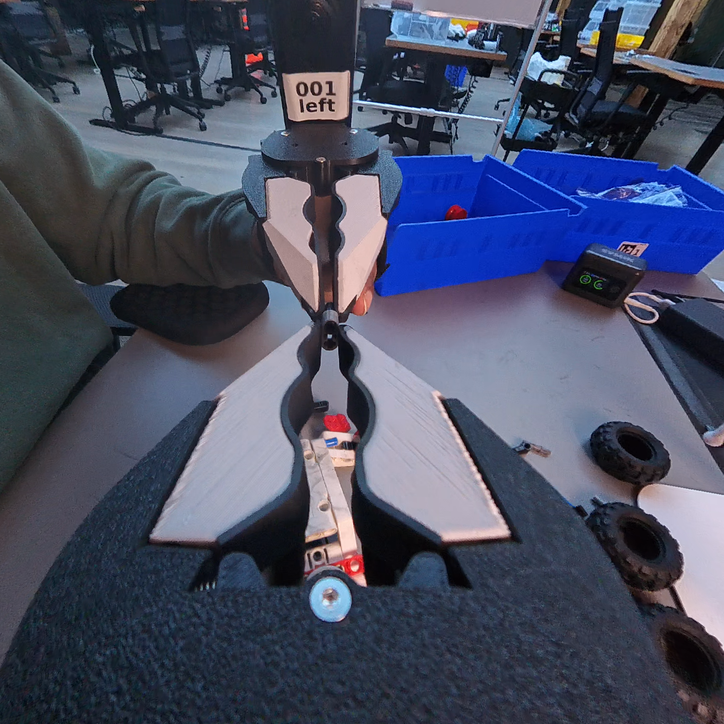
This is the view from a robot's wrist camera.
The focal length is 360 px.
The estimated depth of point (141, 122) from the camera is 310.3 cm.
Seen from the camera, point (113, 499) lies at a depth of 6.6 cm.
The camera sees point (341, 657) at a depth of 4.6 cm.
The depth of point (523, 505) is 7.2 cm.
Point (341, 657) and point (145, 144) sit about 363.1 cm from each other.
Point (494, 504) has a depth from the camera of 7.1 cm.
